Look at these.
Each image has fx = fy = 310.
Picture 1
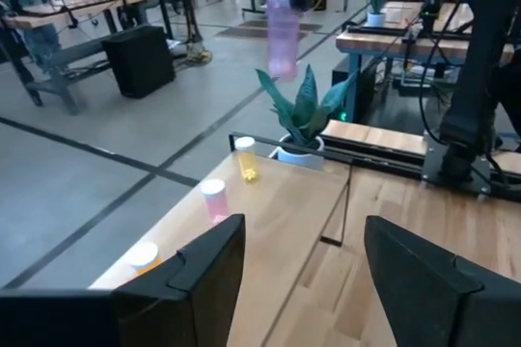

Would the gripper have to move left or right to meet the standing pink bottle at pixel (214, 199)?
Looks like left.
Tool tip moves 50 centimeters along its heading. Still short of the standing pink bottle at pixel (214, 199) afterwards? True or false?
False
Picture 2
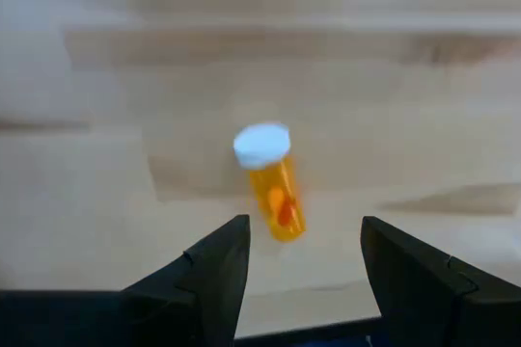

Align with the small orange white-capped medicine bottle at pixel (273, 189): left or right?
The answer is left.
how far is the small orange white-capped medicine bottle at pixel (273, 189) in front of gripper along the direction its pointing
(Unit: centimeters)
6.6 centimeters or so.
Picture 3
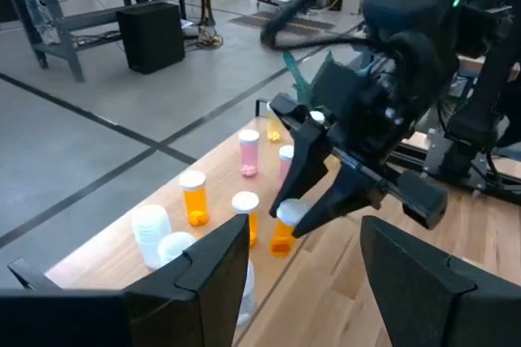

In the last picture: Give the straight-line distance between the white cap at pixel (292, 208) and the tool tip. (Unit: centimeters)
I'd put it at 17.5 centimeters.
